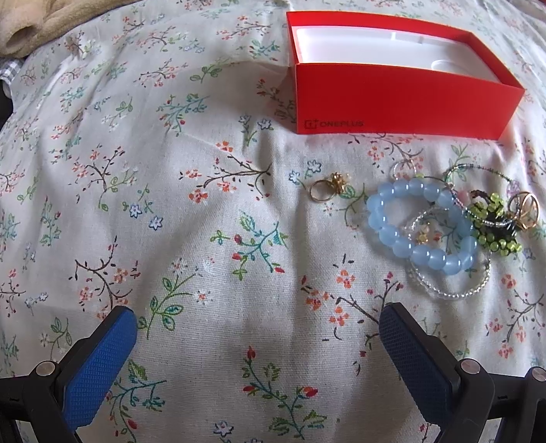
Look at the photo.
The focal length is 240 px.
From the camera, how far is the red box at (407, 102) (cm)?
14.4 cm
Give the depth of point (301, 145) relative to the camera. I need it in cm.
17.1 cm
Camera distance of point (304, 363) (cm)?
11.9 cm
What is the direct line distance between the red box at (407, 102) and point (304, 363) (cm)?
17.3 cm
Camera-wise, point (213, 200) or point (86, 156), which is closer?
Point (213, 200)
